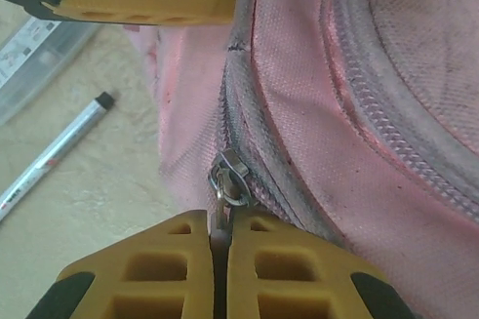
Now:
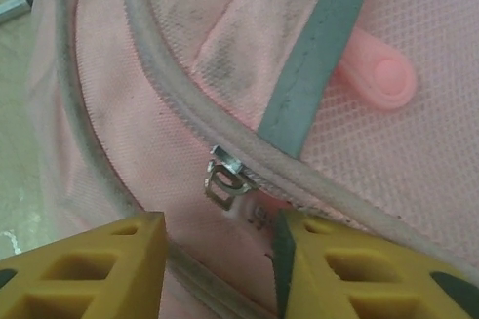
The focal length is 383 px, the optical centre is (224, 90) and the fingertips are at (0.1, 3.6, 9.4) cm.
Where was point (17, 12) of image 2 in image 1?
[95, 119]
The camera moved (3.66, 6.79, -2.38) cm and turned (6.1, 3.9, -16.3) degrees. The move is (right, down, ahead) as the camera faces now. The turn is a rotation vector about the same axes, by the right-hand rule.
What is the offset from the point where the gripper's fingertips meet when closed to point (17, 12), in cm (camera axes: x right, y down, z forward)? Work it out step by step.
Same point in image 1: (95, 119)
Lens distortion: small
Corrected for the turn = (95, 119) rotated by (-6.1, -3.9, 16.3) degrees = (55, 119)
Shift in y = 119 - 12 = 107 px
Pixels from centre = 119 - 90 = 29 px
Depth = (focal length · move down - pixels from centre · move ahead) / shift = (383 · 6.79 - 29 · (-2.38)) / 107 = (2600.57 - (-69.02)) / 107 = 2669.59 / 107 = 24.9 cm
Right of the camera ≈ -13.6 cm
Down from the camera ≈ -5.2 cm
From the fingertips = (right, down, depth) - fingertips = (-13.6, -5.2, 24.9) - (0.1, 3.6, 9.4) = (-13.7, -8.8, 15.5) cm
Is that point where the fingertips would close? no
